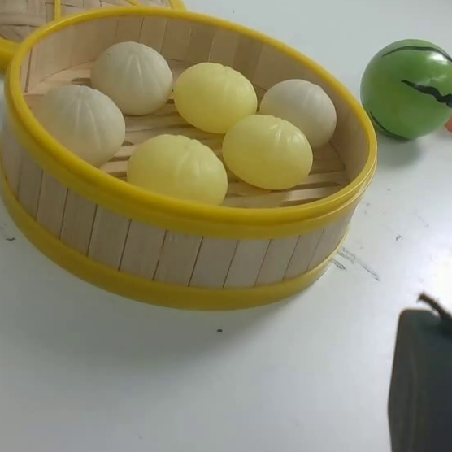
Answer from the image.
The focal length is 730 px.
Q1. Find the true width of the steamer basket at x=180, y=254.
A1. Approximately 7.5 in

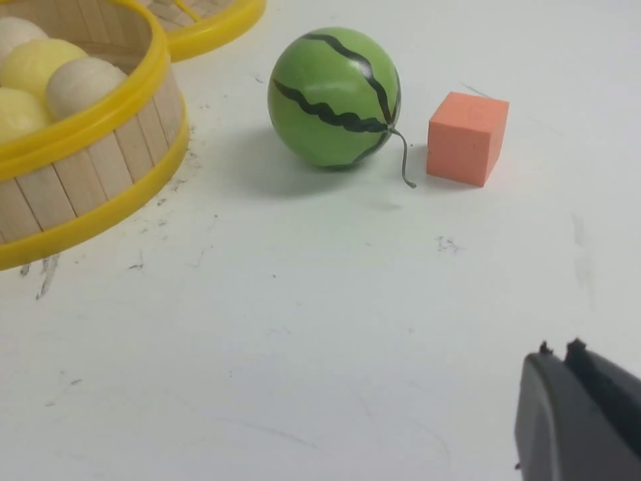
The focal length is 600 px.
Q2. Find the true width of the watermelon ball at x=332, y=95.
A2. Approximately 2.9 in

